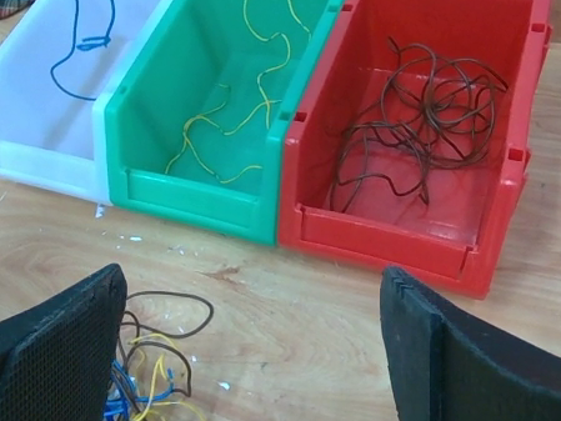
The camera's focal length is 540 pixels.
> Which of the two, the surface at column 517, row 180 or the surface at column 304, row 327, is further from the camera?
The surface at column 304, row 327 lies farther out.
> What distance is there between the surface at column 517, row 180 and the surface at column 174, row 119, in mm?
roughly 238 mm
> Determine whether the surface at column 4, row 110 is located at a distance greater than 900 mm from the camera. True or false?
False
